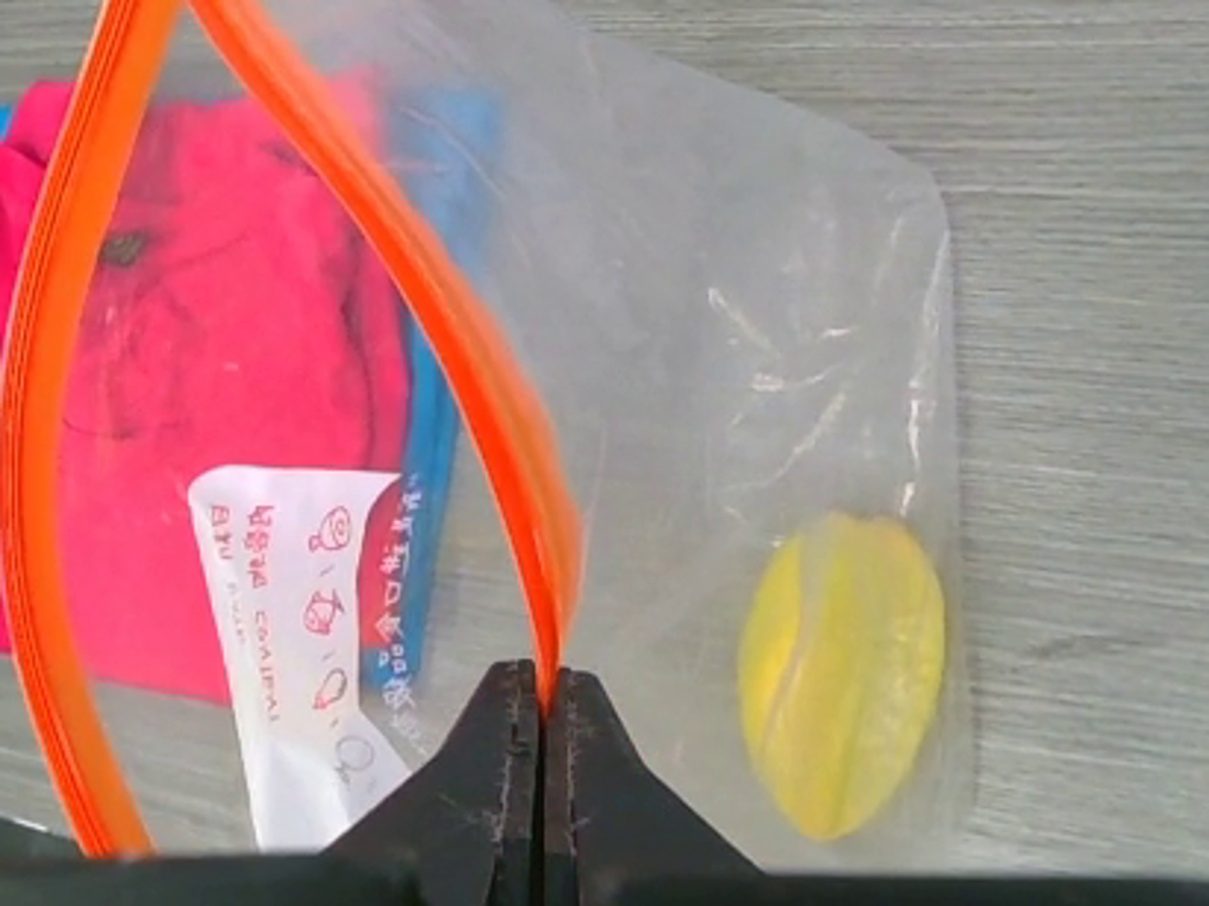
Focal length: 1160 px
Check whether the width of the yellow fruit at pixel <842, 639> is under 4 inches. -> Yes
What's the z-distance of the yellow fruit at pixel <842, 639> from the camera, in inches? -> 14.4 inches
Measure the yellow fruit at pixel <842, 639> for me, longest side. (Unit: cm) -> 10.2 centimeters
